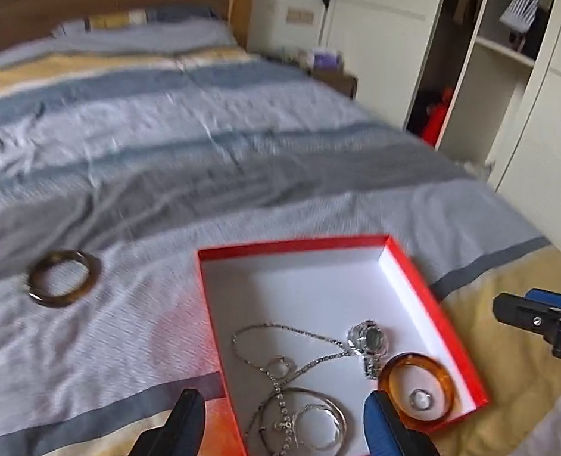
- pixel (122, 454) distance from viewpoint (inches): 7.7
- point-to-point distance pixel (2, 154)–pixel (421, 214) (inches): 28.6
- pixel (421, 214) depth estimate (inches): 19.9
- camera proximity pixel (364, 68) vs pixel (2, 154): pixel (2, 154)
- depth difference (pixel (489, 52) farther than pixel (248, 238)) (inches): 35.7
